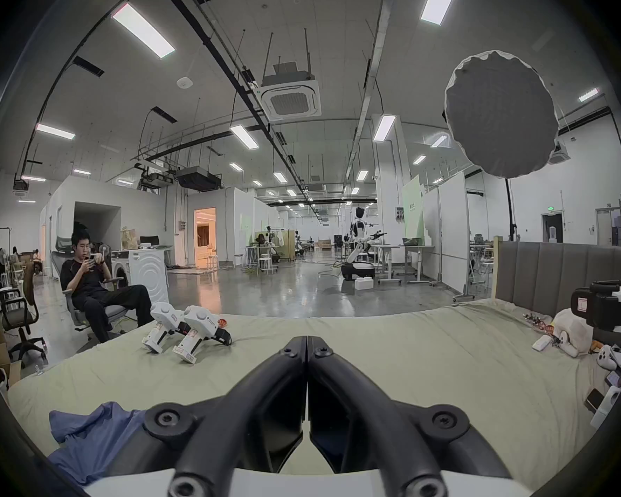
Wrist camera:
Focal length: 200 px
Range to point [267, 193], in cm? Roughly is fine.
Somewhere near 772 cm.
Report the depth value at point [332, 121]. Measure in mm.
I'd estimate 5529 mm.
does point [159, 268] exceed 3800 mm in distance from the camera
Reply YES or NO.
NO
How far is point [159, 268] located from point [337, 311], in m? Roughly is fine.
2.32 m or so.
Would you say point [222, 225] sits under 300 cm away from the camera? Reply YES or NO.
NO
